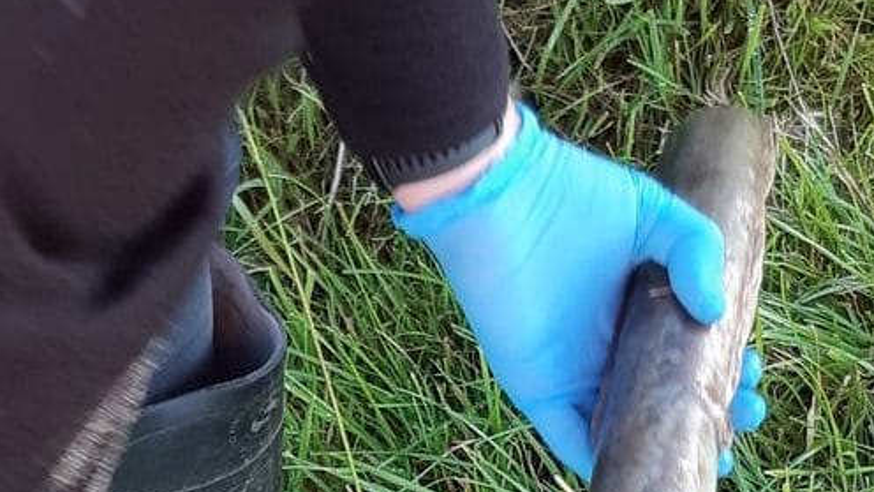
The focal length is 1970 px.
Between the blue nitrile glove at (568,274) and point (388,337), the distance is 17 centimeters.
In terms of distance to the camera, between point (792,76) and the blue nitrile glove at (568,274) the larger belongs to point (792,76).
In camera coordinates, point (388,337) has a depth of 115 centimeters.
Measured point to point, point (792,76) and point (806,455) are 25 centimeters apart.
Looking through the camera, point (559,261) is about 100 centimeters away.
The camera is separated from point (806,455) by 110 centimeters.
